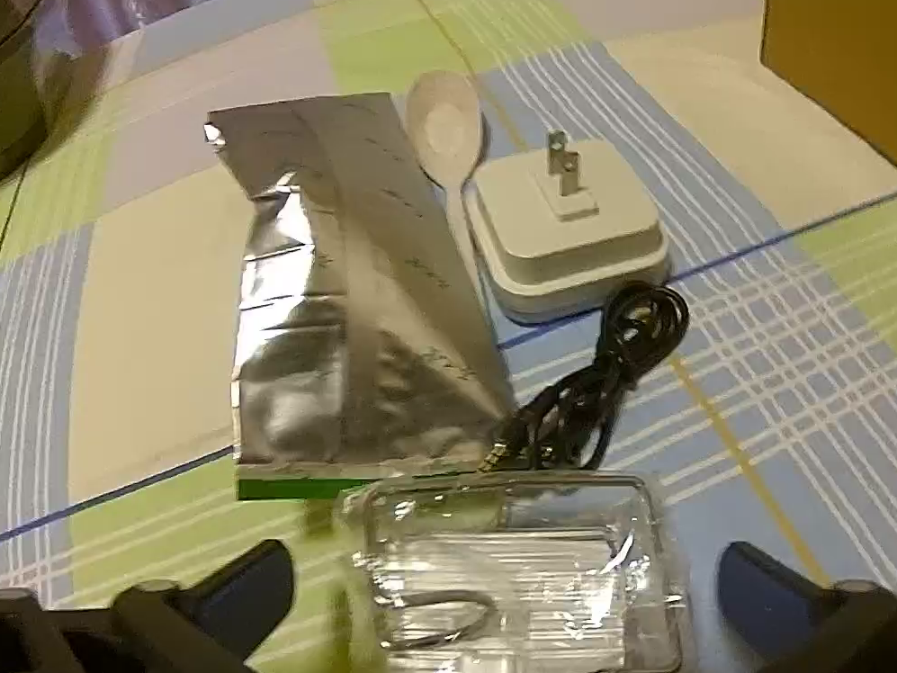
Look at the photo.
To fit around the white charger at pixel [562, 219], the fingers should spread 6.2 centimeters.
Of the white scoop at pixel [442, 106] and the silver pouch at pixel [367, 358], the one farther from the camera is the white scoop.
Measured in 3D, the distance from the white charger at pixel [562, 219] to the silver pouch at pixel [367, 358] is 8.1 centimeters.
